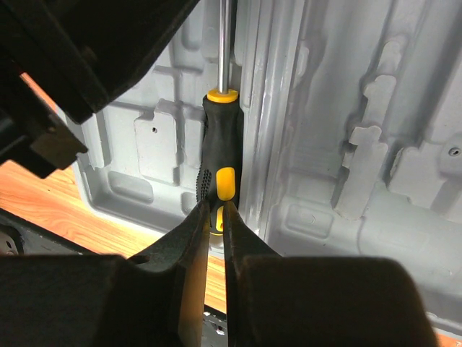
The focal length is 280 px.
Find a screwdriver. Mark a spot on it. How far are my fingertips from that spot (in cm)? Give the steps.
Where the fingertips would meet: at (216, 208), depth: about 14.9 cm
Screwdriver: at (219, 177), depth: about 13.7 cm
Ahead = object depth - fingertip depth = 13.7 - 14.9 = -1.2 cm
Right of the fingertips: about 0.2 cm
Down from the fingertips: about -1.7 cm
Distance = sqrt(ahead^2 + right^2 + down^2) = sqrt((-1.2)^2 + 0.2^2 + (-1.7)^2) = 2.1 cm
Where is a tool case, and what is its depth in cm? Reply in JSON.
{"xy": [349, 84], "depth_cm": 11.9}
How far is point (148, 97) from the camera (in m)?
0.15
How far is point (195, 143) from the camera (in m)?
0.15
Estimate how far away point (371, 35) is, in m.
0.11
